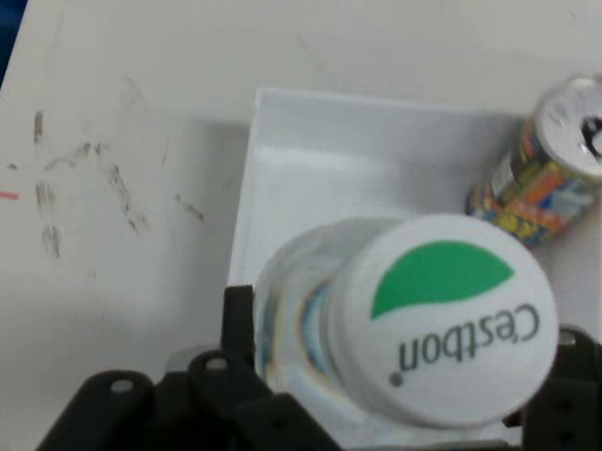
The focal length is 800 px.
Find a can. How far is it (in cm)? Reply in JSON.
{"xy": [565, 168], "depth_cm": 39.4}
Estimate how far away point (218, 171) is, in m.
0.538
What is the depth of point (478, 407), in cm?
12.2
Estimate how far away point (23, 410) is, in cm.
49.2
